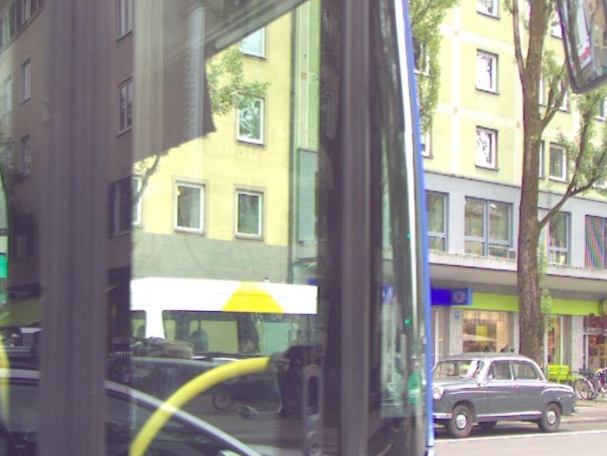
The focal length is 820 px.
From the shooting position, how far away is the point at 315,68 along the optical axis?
2.00 meters

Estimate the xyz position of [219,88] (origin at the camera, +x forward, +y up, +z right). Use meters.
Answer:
(1.69, 0.27, -0.18)

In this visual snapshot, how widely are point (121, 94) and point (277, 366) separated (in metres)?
1.07

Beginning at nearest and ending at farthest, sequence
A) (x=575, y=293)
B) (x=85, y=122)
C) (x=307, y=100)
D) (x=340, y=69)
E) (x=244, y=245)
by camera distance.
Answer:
(x=244, y=245), (x=307, y=100), (x=340, y=69), (x=85, y=122), (x=575, y=293)

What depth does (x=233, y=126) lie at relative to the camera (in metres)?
1.74

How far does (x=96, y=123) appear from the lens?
2.74 meters

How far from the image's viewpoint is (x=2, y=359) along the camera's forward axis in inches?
84.3

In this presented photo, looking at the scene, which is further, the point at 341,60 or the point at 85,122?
the point at 85,122

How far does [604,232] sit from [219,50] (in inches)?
1524

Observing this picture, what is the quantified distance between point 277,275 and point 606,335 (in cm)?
3892

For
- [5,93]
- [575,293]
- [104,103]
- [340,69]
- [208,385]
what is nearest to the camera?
[208,385]

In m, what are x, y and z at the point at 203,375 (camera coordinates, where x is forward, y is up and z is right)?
(1.64, -0.29, -0.21)

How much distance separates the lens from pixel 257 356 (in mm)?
1721

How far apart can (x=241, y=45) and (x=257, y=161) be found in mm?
235

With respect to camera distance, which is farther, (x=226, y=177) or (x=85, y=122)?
(x=85, y=122)

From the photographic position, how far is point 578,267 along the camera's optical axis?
33830mm

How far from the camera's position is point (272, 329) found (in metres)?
1.72

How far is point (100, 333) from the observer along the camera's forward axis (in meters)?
2.71

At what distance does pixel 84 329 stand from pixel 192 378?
1.17 meters

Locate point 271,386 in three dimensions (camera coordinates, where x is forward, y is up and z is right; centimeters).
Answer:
(169, -32, -7)

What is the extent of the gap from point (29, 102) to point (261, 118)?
1651mm

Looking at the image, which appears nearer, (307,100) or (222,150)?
(222,150)

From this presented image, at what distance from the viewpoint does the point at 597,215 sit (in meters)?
38.2
